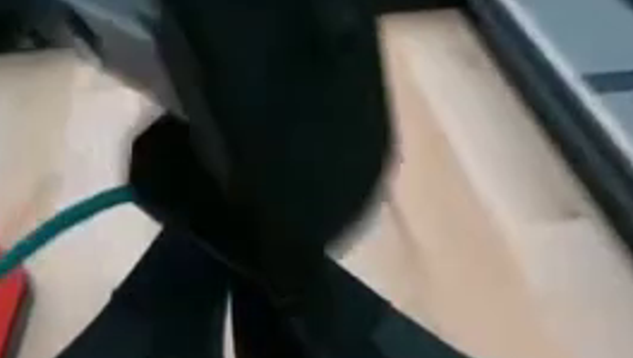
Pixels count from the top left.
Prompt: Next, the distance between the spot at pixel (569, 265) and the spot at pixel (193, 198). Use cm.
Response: The distance is about 34.1 cm.

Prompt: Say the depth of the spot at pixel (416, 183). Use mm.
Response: Close to 439 mm.

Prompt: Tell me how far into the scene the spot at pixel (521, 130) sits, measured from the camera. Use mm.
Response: Close to 475 mm.

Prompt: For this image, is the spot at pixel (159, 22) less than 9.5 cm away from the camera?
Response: Yes.

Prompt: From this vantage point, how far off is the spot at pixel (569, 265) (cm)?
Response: The depth is 40.1 cm.

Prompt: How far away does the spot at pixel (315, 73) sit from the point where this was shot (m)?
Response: 0.067 m.

